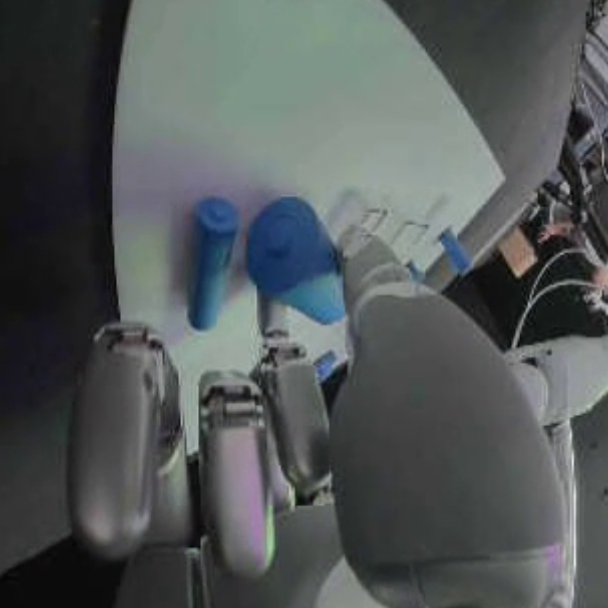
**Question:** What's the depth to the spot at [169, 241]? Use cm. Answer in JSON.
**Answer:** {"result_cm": 9.5}

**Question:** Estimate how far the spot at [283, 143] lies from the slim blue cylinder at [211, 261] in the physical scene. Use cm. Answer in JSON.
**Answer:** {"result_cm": 4.3}

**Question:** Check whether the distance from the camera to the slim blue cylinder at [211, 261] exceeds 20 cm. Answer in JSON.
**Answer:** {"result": false}

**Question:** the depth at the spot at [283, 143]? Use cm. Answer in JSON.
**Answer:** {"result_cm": 9.5}

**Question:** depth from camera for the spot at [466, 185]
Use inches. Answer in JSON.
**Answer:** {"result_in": 8.6}

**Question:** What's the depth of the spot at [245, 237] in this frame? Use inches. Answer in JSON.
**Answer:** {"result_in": 4.7}

